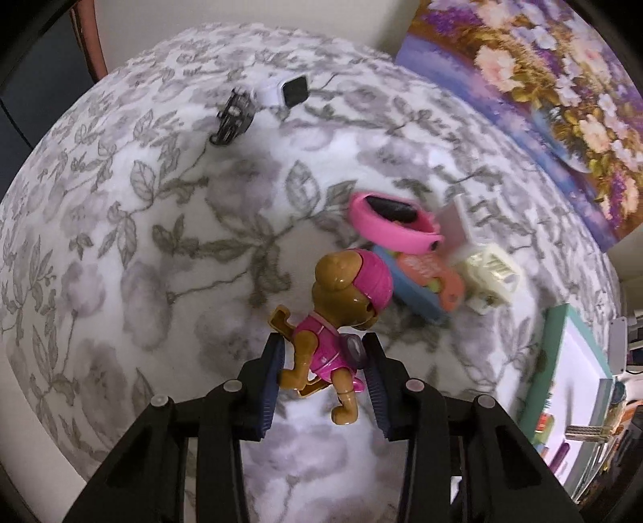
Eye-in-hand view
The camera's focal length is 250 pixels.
For the point at column 504, row 256 and the point at column 444, row 403, which is farther from the camera? Reply in plain English.
As for the point at column 504, row 256 and the point at column 444, row 403, the farther away is the point at column 504, row 256.
Is the point at column 366, row 80 more in the foreground than the point at column 354, row 196? (Y/N)
N
What's the camera depth reading for the point at column 232, row 231? (Unit: cm) Reply in plain English.
Relative to the camera, the point at column 232, row 231 sits at a depth of 16.0 centimetres.
Which has the larger distance to the camera, the point at column 413, row 116 or the point at column 353, row 474? Reply in plain English.
Between the point at column 413, row 116 and the point at column 353, row 474, the object deeper in the scene is the point at column 413, row 116.
